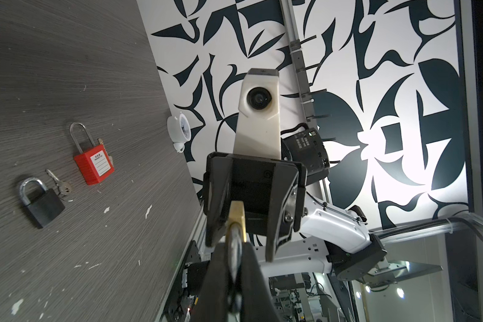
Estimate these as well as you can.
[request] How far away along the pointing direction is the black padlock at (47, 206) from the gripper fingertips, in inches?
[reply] About 4.5 in
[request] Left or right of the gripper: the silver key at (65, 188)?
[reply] Left
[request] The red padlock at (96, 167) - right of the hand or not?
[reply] No
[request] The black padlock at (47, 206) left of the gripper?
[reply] Yes
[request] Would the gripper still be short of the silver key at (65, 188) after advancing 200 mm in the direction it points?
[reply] No
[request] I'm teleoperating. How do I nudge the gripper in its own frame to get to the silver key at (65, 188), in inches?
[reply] 8.4 in left / 3.3 in down / 6.0 in forward
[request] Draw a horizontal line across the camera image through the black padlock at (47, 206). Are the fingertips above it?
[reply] No
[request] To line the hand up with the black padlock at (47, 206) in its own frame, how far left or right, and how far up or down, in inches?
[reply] 8.1 in left / 3.1 in down
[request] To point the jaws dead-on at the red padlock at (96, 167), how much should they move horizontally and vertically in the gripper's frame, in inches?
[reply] 7.7 in left / 3.2 in down
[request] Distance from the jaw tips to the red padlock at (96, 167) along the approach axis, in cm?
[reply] About 18.9 cm
